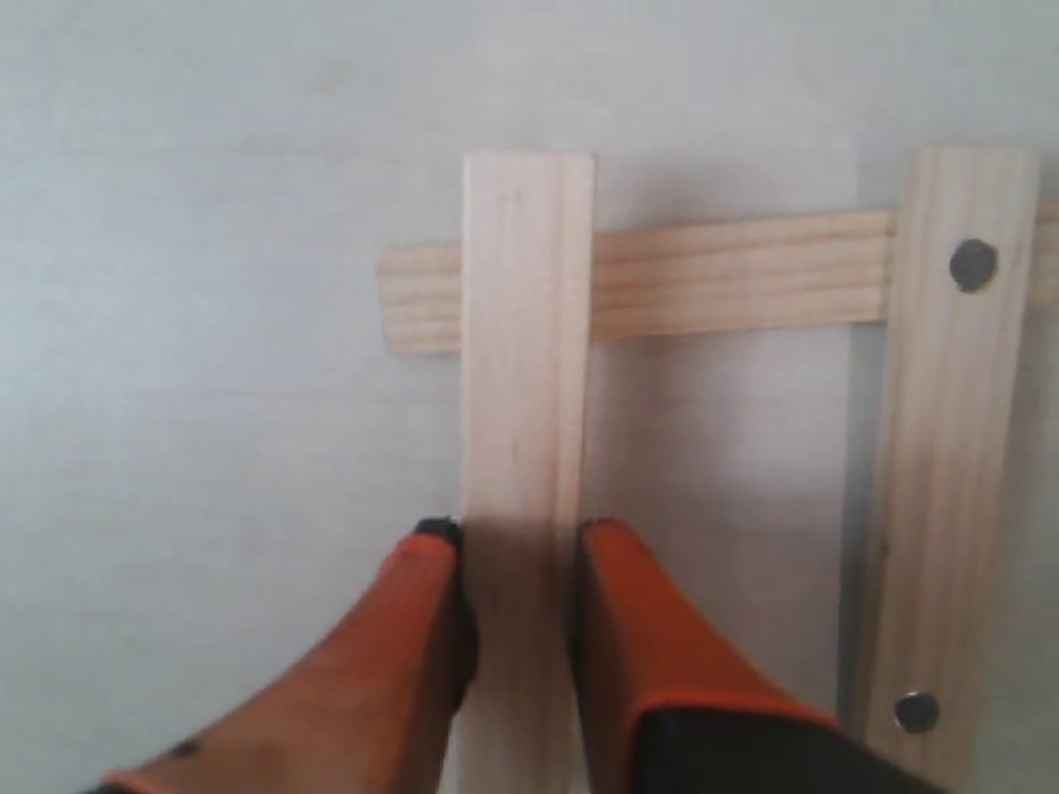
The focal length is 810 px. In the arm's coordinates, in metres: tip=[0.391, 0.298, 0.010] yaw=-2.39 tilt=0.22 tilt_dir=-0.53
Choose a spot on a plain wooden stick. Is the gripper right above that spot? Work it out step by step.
Plain wooden stick: pixel (525, 333)
Spot straight below the gripper: (523, 579)
Offset right in the image ≈ -0.001 m
Offset up in the image ≈ 0.037 m
Image right, in the arm's axes = (cos(yaw), sin(yaw)) = (cos(-2.39), sin(-2.39)) = (-0.731, -0.683)
Image up, in the arm's axes = (-sin(yaw), cos(yaw)) = (0.683, -0.731)
Move = offset right · image right + offset up · image up = -0.001 · (-0.731, -0.683) + 0.037 · (0.683, -0.731) = (0.026, -0.026) m
Target = tip + move = (0.391, 0.298) + (0.026, -0.026) = (0.417, 0.272) m
Distance to move = √(0.026² + (-0.026)²) = 0.037 m
Lined up (within 0.02 m)? 0.037 ≥ 0.02, so no
